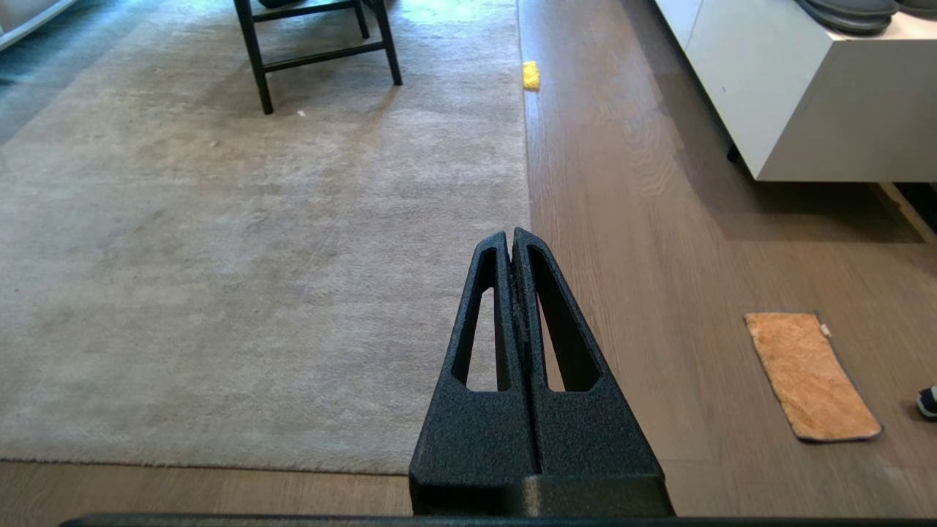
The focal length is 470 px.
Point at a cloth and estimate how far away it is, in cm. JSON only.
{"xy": [809, 375], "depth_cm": 81.9}
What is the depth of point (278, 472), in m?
0.745
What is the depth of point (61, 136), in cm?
132.1
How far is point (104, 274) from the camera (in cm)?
99.2
